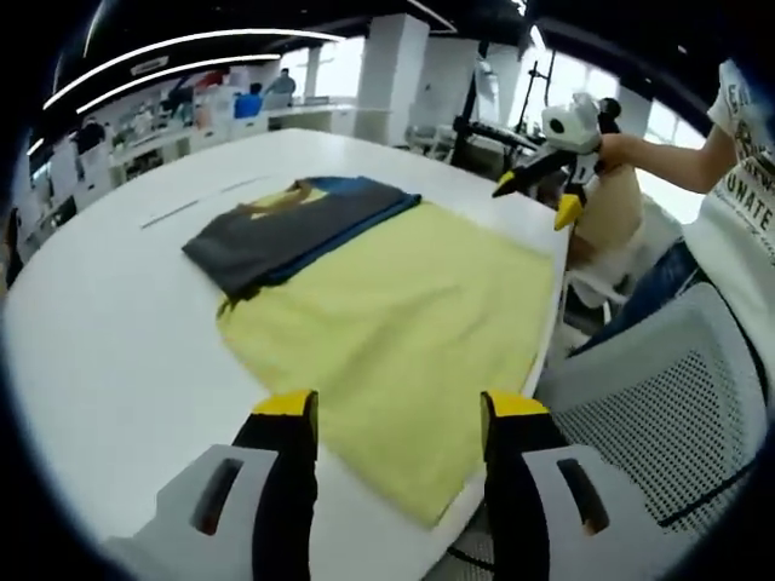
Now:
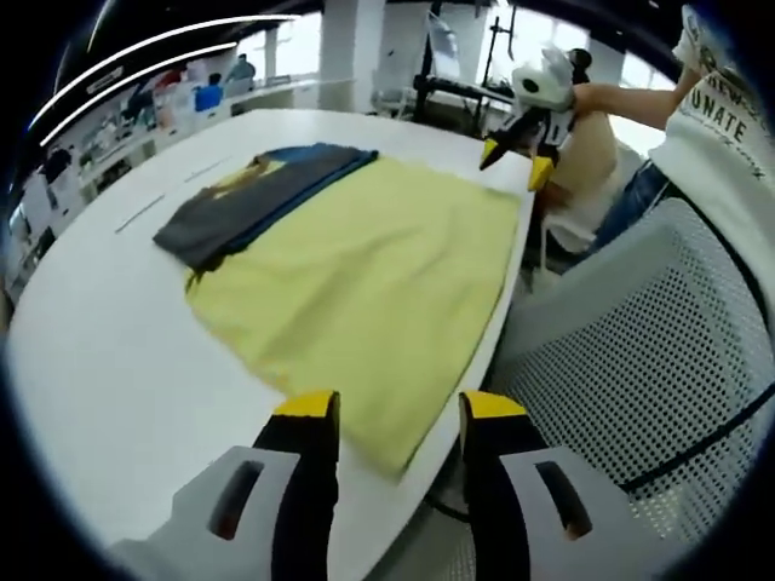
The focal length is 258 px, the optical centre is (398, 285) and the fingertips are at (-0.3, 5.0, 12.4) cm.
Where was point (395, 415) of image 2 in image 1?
[432, 473]
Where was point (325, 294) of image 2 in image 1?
[367, 347]
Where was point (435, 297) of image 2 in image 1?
[475, 361]
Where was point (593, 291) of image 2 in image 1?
[622, 365]
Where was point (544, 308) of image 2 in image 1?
[573, 376]
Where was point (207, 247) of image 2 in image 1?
[245, 274]
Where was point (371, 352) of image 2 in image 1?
[412, 412]
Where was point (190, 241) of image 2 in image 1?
[225, 262]
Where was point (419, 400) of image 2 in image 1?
[454, 458]
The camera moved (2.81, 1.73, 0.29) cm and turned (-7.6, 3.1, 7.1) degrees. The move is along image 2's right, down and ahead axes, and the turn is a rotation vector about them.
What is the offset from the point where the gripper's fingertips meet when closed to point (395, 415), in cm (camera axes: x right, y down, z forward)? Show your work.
Match in image 1: (432, 473)
Lens distortion: too large to triangulate
Depth by eye ~ 13.9 cm
Right of the camera ~ -0.1 cm
Down from the camera ~ 7.7 cm
Offset = (right, down, depth) - fingertips = (-0.1, 7.7, 13.9) - (-0.3, 5.0, 12.4) = (0.2, 2.7, 1.5) cm
Between the fingers? no
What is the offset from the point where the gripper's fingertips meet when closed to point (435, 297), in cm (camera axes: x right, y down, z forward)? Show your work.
Match in image 1: (475, 361)
Lens distortion: too large to triangulate
Depth by eye ~ 20.3 cm
Right of the camera = (x - centre x) * depth / focal length = (435 - 398) * 20.3 / 258 = 2.9 cm
Down from the camera = (y - centre y) * depth / focal length = (297 - 285) * 20.3 / 258 = 0.9 cm
Offset = (right, down, depth) - fingertips = (2.9, 0.9, 20.3) - (-0.3, 5.0, 12.4) = (3.2, -4.1, 7.9) cm
Between the fingers? no
